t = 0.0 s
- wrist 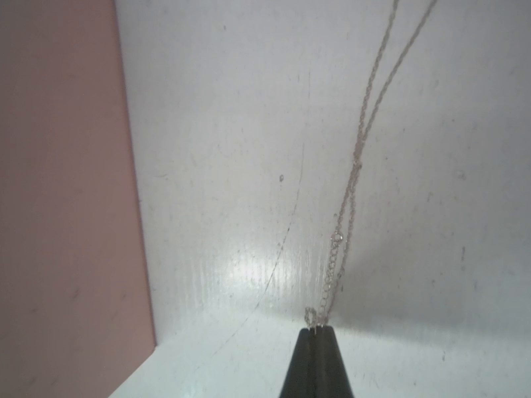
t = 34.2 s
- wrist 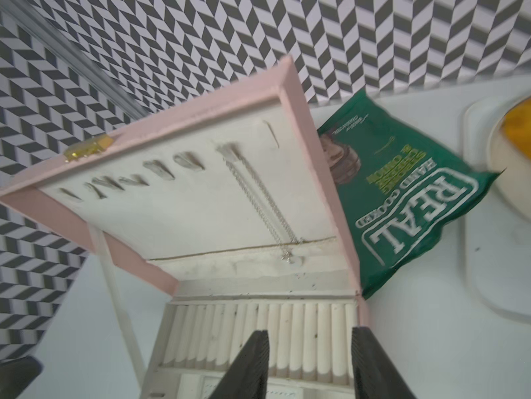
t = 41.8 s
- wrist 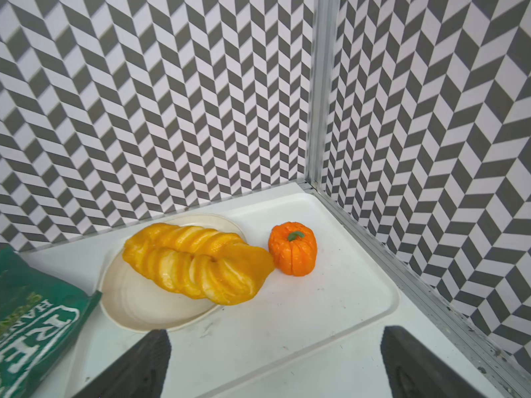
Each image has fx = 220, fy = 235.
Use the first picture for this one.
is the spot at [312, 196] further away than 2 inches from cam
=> yes
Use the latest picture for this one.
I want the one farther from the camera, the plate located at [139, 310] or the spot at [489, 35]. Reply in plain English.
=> It would be the plate located at [139, 310].
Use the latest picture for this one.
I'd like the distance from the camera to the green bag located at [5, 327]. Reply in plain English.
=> 9.7 inches, roughly.
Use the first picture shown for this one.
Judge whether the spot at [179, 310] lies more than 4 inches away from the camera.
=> yes
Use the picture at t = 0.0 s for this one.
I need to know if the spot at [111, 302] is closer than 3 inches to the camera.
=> no
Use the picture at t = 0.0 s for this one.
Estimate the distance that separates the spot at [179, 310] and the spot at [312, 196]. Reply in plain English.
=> ~3.6 inches
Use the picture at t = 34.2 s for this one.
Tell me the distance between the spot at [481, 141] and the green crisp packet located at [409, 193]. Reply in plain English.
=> approx 5.1 inches
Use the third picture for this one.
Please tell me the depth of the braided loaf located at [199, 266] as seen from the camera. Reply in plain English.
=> Estimated at 9.9 inches.
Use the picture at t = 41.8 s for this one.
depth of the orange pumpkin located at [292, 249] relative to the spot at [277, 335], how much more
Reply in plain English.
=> 1.5 inches more distance.
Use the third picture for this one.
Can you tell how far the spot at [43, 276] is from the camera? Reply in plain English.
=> Its depth is about 12.1 inches.
